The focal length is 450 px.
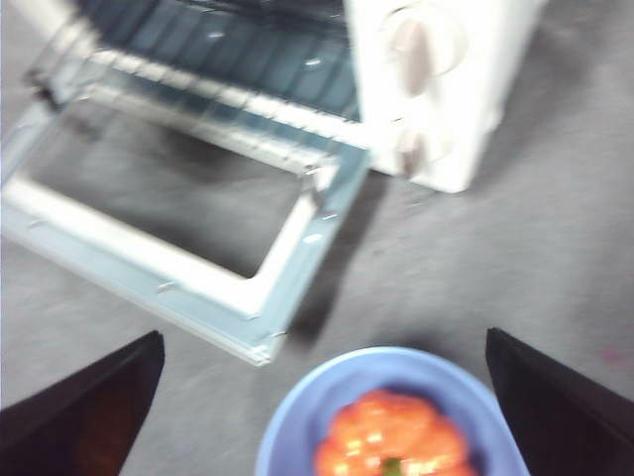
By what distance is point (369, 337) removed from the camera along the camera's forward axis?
0.30m

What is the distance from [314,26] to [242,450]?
0.33m

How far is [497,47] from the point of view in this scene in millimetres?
192

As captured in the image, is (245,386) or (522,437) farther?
(245,386)

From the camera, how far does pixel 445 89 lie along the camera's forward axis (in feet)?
0.73

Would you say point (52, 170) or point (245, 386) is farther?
point (52, 170)

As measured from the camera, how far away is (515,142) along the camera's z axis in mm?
345

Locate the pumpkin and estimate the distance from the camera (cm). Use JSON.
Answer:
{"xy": [390, 442], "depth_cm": 22.5}

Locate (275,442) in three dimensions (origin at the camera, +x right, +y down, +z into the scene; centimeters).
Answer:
(-2.6, 11.1, 24.1)

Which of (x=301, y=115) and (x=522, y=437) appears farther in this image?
(x=301, y=115)

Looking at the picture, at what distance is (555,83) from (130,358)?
0.38m

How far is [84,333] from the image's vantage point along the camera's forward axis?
33.6 centimetres

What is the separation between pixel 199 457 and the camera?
29.0 cm

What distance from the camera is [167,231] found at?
1.185 feet

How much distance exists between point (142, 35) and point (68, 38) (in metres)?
0.06

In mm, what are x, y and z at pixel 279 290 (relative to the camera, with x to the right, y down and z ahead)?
(-29, 34, 283)

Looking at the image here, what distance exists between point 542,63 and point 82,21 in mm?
374

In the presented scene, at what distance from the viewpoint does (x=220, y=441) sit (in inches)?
11.50
